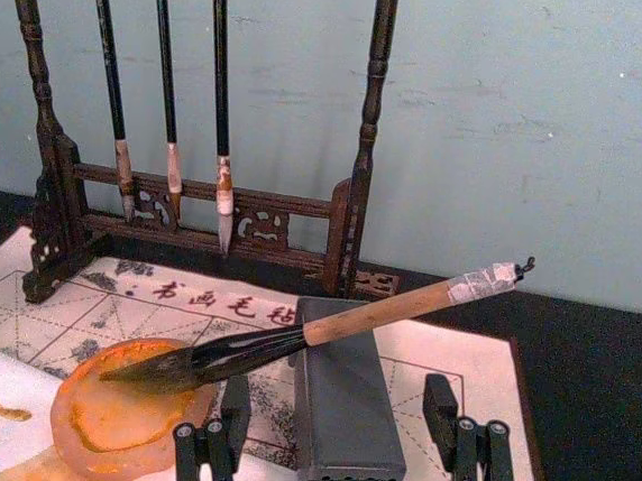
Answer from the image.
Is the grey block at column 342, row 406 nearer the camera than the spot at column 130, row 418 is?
yes
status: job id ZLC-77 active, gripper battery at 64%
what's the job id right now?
the job id is ZLC-77.
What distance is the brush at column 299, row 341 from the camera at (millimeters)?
about 245 millimeters
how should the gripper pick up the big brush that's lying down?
grab it by the wooden handle and keep the bristles from touching anything you don't want stained.
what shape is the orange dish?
it's roughly round.
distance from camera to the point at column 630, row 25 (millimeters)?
about 331 millimeters
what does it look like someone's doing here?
it looks like a robot gripper is working with a calligraphy or painting setup.
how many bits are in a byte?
eight bits
